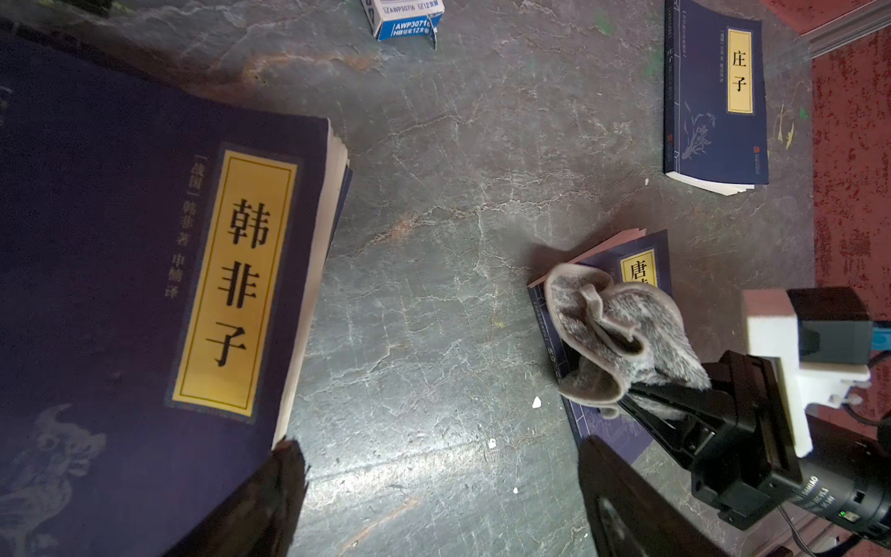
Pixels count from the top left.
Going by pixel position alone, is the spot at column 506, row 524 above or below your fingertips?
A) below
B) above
A
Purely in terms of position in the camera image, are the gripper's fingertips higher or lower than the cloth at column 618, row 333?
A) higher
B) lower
B
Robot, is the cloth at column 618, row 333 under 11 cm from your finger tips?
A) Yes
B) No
B
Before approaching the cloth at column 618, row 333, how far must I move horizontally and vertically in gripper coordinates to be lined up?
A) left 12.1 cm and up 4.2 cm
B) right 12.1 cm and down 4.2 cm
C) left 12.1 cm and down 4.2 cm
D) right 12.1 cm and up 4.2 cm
B
